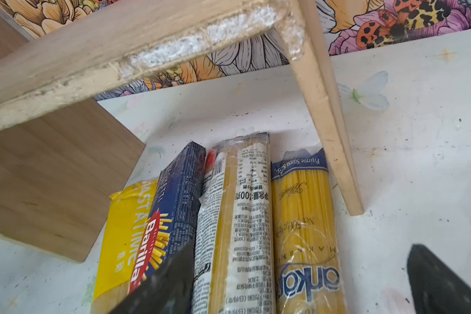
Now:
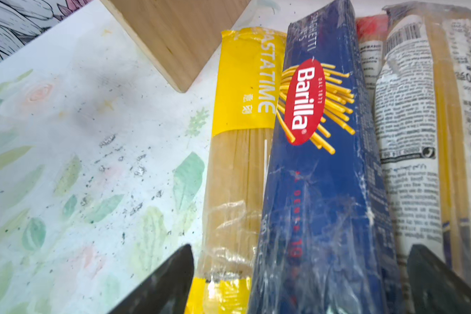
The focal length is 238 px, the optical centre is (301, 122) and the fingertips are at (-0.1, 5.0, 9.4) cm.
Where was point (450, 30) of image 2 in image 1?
[240, 158]
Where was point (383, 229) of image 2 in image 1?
out of view
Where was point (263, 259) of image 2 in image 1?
out of view
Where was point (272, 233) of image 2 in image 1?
out of view
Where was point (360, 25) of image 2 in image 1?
[208, 157]
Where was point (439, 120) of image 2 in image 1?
[217, 239]
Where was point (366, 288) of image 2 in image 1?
out of view
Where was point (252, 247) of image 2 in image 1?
out of view
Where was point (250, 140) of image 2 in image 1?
[119, 296]
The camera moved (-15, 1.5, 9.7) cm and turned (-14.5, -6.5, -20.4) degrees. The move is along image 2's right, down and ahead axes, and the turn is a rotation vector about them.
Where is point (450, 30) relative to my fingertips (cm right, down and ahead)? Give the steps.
Match in image 1: (240, 158)
Lens distortion: small
With the camera's turn undone = (240, 158) rotated by (14.5, 6.5, 20.4) degrees = (270, 80)
Shift in x = 270 - 450 = -180 px
Pixels from centre = 270 - 301 = -31 px
Depth = (focal length × move right - pixels from centre × move ahead) / shift = (238 × (-15) - (-31) × 9.7) / (-180) = (-3570 - (-300.7)) / (-180) = -3269.3 / (-180) = 18.2 cm
Right of the camera ≈ 11.5 cm
Down from the camera ≈ -6.6 cm
From the fingertips = (right, down, depth) - fingertips = (11.5, -6.6, 18.2) - (-0.1, 5.0, 9.4) = (11.6, -11.6, 8.8) cm
Between the fingers? no
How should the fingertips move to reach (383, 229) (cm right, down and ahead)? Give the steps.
Match in image 1: out of view, so can't triangulate
Depth by eye ≈ 11.0 cm
Right of the camera ≈ 3.8 cm
Down from the camera ≈ 4.6 cm
From the fingertips = (right, down, depth) - fingertips = (3.8, 4.6, 11.0) - (-0.1, 5.0, 9.4) = (3.9, -0.4, 1.6) cm
Between the fingers? no
